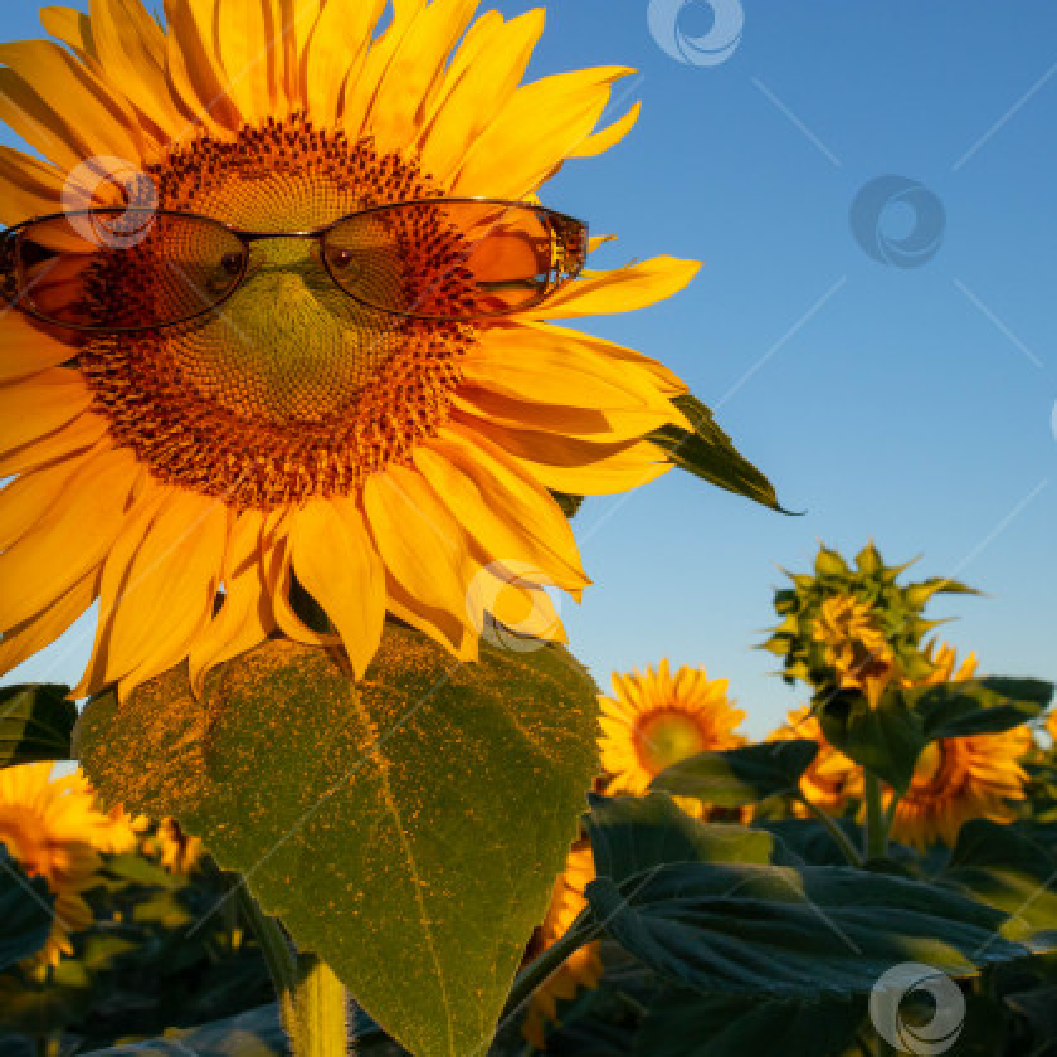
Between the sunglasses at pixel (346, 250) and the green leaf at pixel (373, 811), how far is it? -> Approximately 139 mm
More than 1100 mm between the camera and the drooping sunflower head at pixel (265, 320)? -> No
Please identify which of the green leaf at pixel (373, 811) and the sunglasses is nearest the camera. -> The green leaf
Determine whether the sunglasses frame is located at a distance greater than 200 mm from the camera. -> Yes
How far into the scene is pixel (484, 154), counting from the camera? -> Approximately 468 mm
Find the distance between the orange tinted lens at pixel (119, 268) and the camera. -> Approximately 448 mm
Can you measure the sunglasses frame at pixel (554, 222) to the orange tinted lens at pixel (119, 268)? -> Approximately 105 mm
